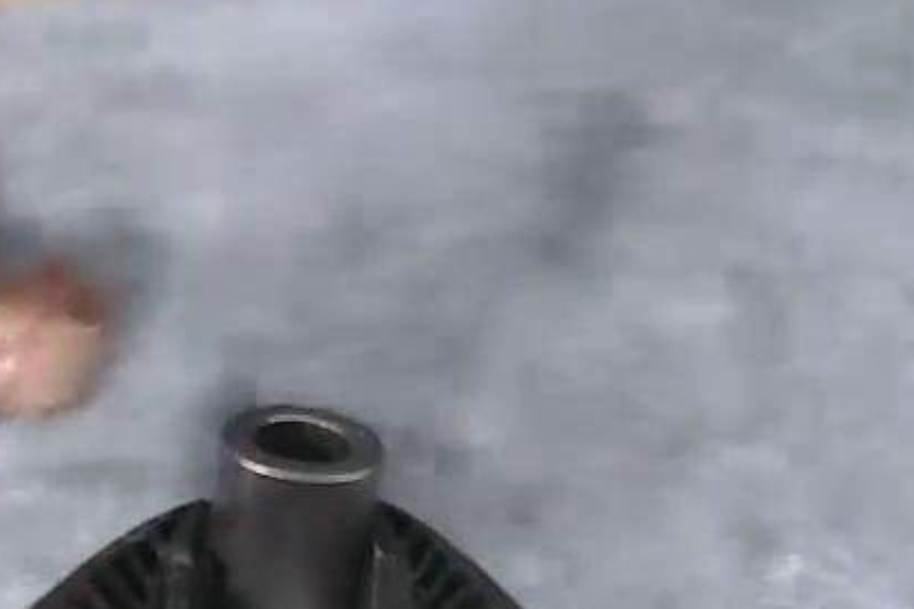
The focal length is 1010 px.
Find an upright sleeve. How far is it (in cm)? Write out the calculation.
Position in the image: (295, 485)
Edges: (220, 563), (359, 581)
Size in the image = √((359 - 220)² + (581 - 563)²) = 140 px
True size ≈ 1.6 cm
Distance from the camera = focal length · true size / size in the image = 1010 · 1.6 / 140 = 11.5 cm
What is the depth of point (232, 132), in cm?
12.0
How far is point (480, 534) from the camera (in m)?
0.134
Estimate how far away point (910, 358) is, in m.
0.127
